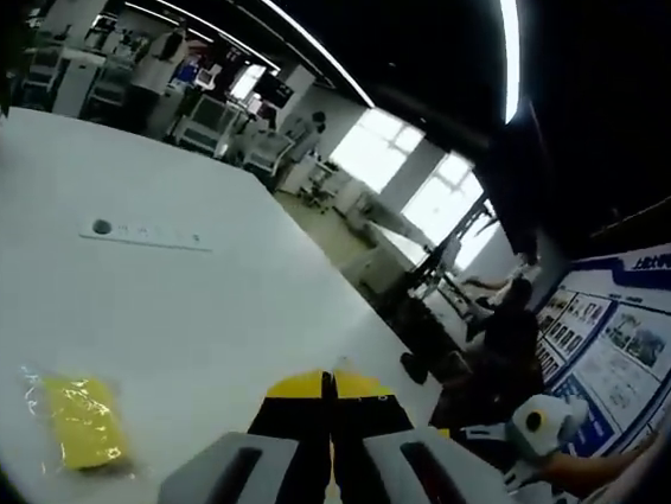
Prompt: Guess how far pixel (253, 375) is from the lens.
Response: The distance from the camera to pixel (253, 375) comes out to 0.319 meters.

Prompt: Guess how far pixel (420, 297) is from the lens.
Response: The distance from the camera to pixel (420, 297) comes out to 0.795 meters.

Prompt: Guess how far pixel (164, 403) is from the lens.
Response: The distance from the camera to pixel (164, 403) comes out to 0.194 meters.

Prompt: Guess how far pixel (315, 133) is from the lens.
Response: The distance from the camera to pixel (315, 133) comes out to 3.320 meters.

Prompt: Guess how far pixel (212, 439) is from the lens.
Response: The distance from the camera to pixel (212, 439) comes out to 0.199 meters.

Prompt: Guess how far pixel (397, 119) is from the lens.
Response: The distance from the camera to pixel (397, 119) comes out to 5.014 meters.

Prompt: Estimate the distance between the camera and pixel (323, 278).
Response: From the viewpoint of this photo, pixel (323, 278) is 0.725 meters away.

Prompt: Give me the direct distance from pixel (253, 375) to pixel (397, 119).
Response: In the real scene, pixel (253, 375) and pixel (397, 119) are separated by 5.883 meters, point to point.

